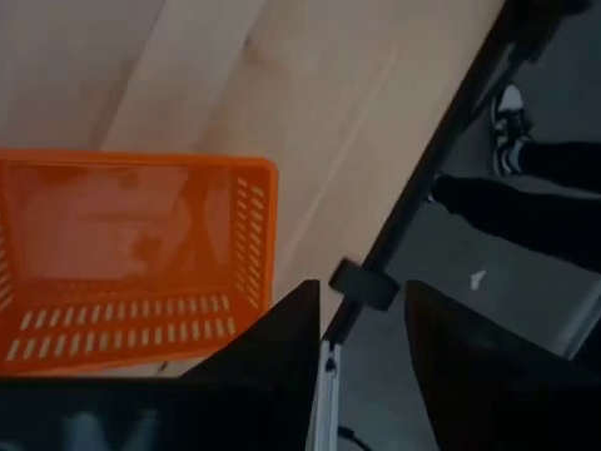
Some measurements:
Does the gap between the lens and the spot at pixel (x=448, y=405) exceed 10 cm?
no
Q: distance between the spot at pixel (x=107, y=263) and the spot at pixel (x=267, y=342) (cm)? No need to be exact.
approx 22 cm
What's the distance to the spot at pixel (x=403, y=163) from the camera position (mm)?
305 mm.
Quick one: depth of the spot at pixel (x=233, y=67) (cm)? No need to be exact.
Somewhere near 25 cm.
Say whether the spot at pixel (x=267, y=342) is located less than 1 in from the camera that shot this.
no
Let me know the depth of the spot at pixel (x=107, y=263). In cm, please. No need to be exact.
About 26 cm from the camera.
